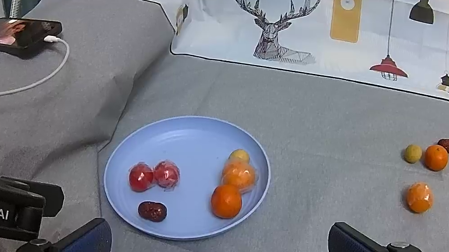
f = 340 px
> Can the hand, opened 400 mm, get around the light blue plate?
Yes
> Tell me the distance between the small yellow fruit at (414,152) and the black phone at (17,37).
573 mm
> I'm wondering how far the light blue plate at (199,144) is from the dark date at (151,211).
132 mm
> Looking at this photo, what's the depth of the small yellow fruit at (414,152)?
421 mm
